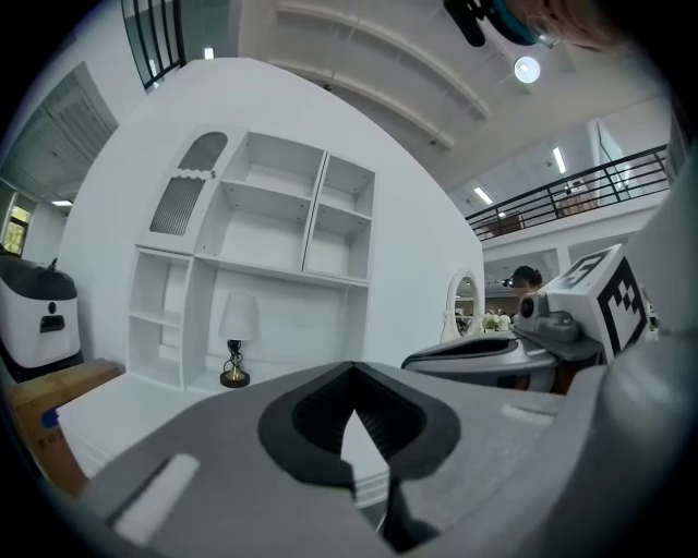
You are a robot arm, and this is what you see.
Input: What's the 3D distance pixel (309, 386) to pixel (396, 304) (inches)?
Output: 40.2 in.
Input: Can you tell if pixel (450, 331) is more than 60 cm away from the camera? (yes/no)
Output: Yes.
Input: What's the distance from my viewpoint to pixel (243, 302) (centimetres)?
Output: 57.5 cm.
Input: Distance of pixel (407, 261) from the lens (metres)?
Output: 1.116 m.
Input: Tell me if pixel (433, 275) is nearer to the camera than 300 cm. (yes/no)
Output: Yes.
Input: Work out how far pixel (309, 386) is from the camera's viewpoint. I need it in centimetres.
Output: 7.1 cm.
